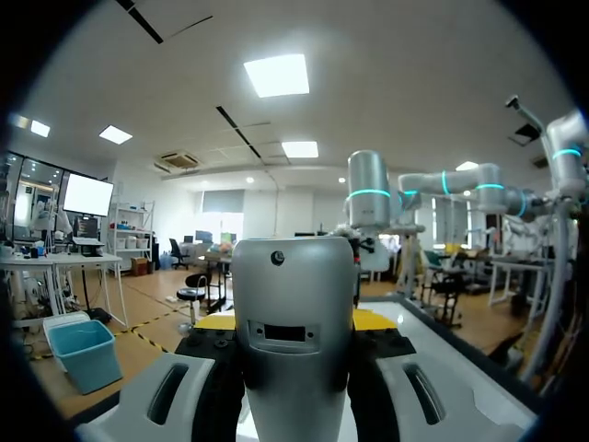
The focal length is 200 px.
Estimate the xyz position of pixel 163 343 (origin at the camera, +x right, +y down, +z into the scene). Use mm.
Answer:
(-1242, 1052, 1224)

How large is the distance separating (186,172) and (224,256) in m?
3.41

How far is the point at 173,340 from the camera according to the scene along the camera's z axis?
4.381 ft

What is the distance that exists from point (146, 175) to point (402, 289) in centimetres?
590.2

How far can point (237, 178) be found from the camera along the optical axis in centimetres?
465.4

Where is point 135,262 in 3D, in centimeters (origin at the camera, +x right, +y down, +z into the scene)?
(-351.4, 75.2, 304.9)

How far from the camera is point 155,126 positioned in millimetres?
2102

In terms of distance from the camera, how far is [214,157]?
11.793 feet

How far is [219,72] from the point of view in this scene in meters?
1.39

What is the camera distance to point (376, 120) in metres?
2.23

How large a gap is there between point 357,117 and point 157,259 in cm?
533.2

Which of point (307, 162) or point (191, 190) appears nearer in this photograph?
point (307, 162)

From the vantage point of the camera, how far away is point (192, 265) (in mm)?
4896

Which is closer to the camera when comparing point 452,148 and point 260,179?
point 452,148

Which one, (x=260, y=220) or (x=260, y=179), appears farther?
(x=260, y=220)

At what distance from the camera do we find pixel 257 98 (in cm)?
191.3

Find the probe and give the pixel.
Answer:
(294, 342)

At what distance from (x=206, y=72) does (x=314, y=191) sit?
13.527 ft
